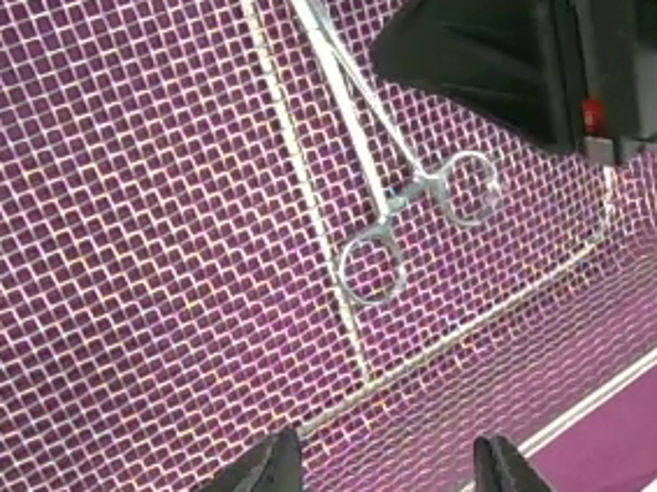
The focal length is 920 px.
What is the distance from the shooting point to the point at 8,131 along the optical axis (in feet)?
0.916

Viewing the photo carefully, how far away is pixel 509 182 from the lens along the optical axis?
38.6 centimetres

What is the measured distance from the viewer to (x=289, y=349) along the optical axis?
0.340 metres

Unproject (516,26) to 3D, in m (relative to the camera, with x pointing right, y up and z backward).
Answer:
(0.049, 0.057, -0.241)

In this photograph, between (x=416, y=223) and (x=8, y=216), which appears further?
(x=416, y=223)

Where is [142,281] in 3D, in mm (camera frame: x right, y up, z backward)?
(-60, -12, -305)

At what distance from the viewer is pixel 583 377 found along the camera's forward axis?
1.171 ft

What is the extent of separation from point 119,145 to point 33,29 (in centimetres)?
4.0

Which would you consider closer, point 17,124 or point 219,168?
point 17,124

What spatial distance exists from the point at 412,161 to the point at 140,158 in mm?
106

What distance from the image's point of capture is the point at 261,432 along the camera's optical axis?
1.111 feet

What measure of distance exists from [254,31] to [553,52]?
0.410ft

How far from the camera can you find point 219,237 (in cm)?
31.8

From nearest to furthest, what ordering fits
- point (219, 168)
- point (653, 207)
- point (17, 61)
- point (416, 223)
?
point (17, 61), point (219, 168), point (416, 223), point (653, 207)

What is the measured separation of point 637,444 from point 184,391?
0.262 m

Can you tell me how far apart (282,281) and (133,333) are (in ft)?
0.192

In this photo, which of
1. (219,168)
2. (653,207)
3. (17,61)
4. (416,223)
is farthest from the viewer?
(653,207)

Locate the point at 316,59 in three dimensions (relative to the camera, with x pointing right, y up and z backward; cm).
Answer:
(-0.3, 6.4, -32.7)

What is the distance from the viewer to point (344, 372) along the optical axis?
1.165ft

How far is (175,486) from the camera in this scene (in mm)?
326

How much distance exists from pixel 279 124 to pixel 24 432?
5.20 inches

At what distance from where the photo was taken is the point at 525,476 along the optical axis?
0.387 feet
